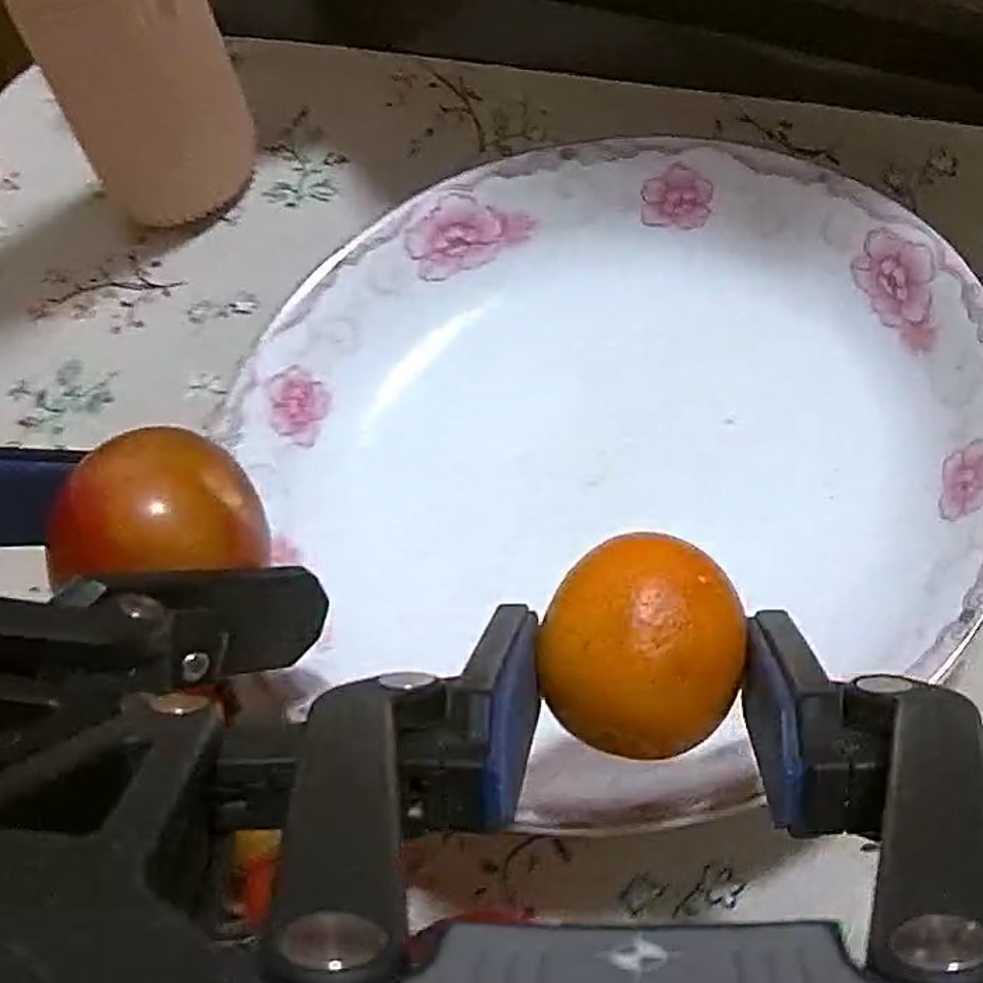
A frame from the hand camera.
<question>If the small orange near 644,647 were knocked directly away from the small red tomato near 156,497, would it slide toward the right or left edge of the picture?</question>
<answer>right</answer>
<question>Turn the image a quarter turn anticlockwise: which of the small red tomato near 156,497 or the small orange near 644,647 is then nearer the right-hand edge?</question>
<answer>the small orange</answer>
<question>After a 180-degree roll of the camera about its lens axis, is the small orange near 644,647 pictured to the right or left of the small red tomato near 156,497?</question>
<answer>left</answer>
